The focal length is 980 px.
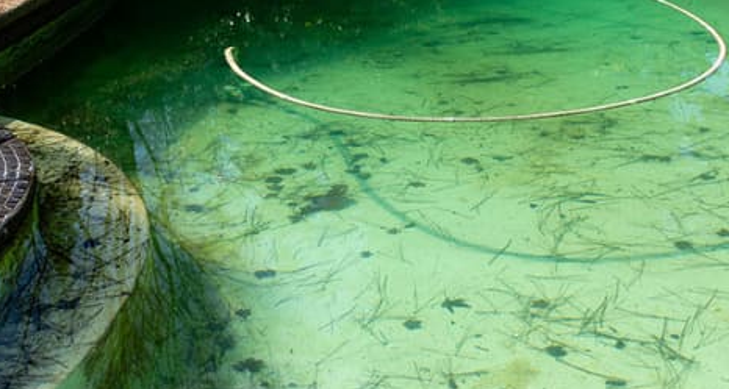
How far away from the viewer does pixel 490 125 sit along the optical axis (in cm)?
493

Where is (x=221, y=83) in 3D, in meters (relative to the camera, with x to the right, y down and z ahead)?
(-0.81, -0.63, 5.63)

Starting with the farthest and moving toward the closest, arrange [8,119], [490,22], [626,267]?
[490,22] → [8,119] → [626,267]

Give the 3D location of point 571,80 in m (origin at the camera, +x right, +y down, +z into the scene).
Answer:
(1.19, -0.65, 5.56)

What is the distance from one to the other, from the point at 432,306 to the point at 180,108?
2375mm

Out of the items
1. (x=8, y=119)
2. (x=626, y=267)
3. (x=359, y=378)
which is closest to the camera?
(x=359, y=378)

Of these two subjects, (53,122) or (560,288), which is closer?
(560,288)

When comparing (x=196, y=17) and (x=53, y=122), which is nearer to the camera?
(x=53, y=122)

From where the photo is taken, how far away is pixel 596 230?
12.7 ft

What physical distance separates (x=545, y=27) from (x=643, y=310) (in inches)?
142

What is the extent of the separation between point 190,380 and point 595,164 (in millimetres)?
2255

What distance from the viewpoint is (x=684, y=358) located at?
3.07 m

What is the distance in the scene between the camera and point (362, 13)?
6.96 m

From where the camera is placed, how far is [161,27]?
6.72 meters

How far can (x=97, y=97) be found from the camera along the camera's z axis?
544cm

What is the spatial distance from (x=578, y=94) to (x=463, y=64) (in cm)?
83

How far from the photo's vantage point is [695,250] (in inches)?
146

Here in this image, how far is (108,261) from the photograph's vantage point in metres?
3.40

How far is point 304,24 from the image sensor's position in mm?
6726

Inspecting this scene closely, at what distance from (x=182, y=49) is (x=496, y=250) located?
10.4 feet

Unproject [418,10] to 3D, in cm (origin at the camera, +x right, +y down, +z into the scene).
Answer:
(39, -133, 705)

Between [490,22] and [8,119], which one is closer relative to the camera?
[8,119]

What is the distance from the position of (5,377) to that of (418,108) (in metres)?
2.84
